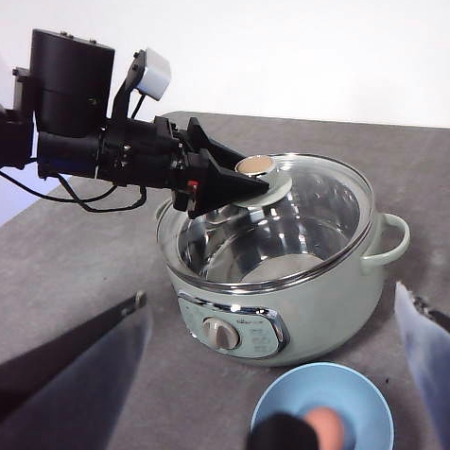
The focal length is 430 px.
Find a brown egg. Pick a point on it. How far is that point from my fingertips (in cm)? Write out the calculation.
Where the fingertips would meet: pixel (275, 304), depth: about 13.4 cm
Brown egg: pixel (328, 425), depth: about 36.9 cm
Ahead = object depth - fingertip depth = 36.9 - 13.4 = 23.5 cm
Right of the fingertips: about 4.5 cm
Down from the fingertips: about 15.0 cm
Total distance = sqrt(ahead^2 + right^2 + down^2) = sqrt(23.5^2 + 4.5^2 + 15.0^2) = 28.2 cm
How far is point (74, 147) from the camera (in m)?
0.338
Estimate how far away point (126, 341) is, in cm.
11.1
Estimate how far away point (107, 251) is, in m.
0.690
